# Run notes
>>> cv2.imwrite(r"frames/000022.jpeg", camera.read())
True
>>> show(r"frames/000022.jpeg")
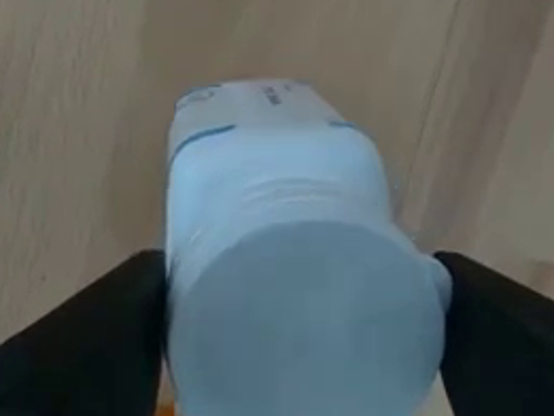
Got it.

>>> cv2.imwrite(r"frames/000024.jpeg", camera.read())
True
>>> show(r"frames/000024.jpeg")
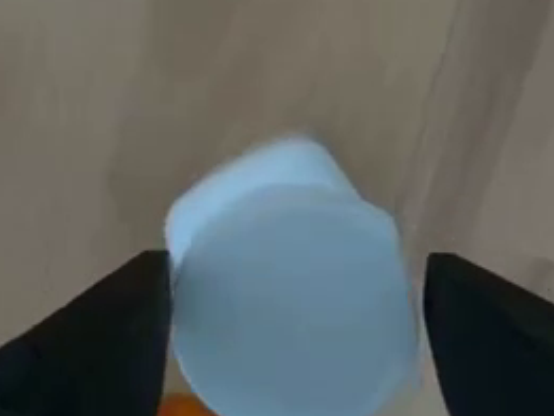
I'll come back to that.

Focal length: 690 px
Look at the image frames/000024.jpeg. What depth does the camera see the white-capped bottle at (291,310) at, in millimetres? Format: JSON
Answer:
{"answer_mm": 105}
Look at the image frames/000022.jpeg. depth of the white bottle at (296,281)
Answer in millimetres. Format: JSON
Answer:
{"answer_mm": 91}
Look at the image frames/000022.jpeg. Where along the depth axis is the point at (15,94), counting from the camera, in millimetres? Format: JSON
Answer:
{"answer_mm": 183}
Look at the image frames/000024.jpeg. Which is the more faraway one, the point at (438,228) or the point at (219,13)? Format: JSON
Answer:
{"answer": "point at (438,228)"}
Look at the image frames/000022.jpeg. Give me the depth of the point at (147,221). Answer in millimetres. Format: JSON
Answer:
{"answer_mm": 187}
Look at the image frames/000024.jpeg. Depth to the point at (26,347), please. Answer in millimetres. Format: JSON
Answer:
{"answer_mm": 72}
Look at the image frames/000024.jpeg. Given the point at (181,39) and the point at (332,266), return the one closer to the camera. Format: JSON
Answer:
{"answer": "point at (332,266)"}
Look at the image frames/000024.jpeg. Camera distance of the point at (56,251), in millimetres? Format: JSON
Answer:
{"answer_mm": 191}
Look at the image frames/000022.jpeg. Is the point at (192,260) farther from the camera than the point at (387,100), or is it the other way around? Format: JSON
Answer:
{"answer": "point at (387,100)"}
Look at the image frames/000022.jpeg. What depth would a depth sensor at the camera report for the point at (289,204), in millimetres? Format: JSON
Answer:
{"answer_mm": 92}
